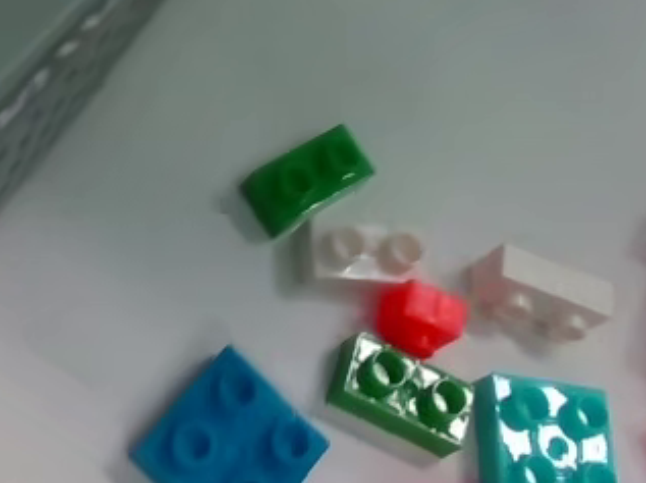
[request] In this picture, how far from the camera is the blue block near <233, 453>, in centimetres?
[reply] Maybe 26.3 cm.
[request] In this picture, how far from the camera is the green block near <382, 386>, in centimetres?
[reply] Maybe 27.9 cm.
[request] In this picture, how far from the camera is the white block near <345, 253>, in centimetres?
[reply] Maybe 29.3 cm.
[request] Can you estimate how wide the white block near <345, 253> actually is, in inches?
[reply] 0.6 in or so.
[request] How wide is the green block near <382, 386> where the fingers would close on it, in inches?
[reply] I'd estimate 0.7 in.
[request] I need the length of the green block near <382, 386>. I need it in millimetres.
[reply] Best guess, 33 mm.
